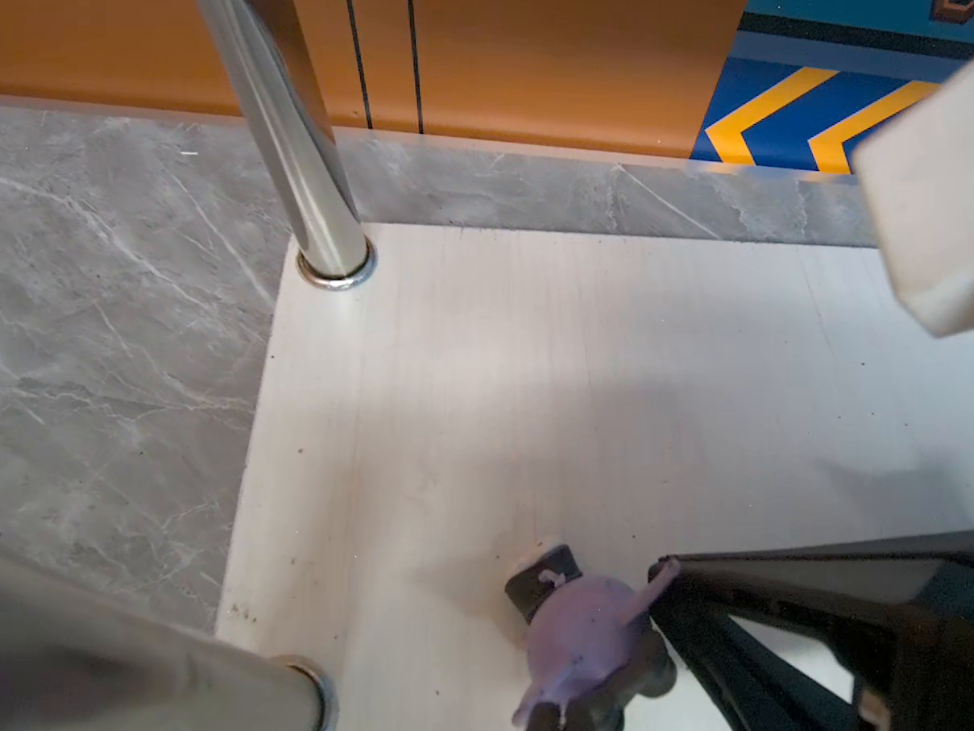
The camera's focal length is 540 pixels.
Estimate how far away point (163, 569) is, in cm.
22.5
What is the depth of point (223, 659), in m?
0.106
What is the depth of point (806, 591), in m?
0.106
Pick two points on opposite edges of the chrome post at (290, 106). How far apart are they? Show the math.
True span ≈ 2.3 cm
Edge pixels: (248, 122), (320, 96)
Span in the image = sqrt((320 - 248)^2 + (122 - 96)^2) = 77 px
